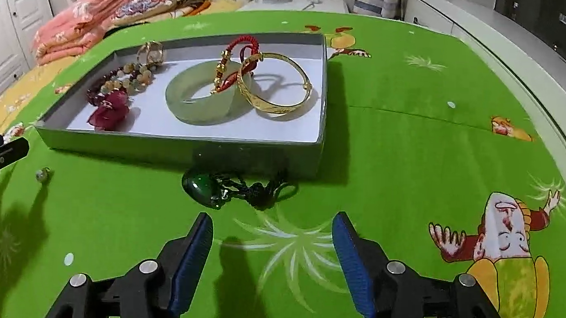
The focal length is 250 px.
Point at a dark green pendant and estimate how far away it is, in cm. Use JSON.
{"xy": [201, 186], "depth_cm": 15.4}
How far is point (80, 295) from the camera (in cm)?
5.0
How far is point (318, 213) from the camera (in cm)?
14.1
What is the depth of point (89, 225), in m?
0.140
